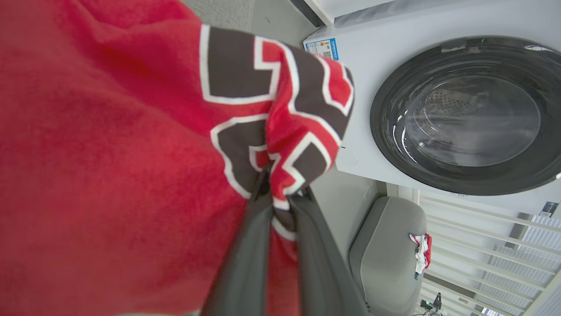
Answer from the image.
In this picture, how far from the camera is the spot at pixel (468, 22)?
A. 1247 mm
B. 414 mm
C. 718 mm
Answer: B
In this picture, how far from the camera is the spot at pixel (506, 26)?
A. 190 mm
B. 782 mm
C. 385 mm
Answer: C
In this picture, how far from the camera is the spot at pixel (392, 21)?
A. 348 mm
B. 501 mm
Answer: B
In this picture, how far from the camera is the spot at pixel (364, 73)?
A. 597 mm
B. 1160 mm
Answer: A
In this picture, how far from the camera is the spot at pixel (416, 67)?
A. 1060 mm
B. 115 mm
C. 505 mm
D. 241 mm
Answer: C
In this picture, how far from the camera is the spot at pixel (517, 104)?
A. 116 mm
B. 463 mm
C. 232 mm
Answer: B
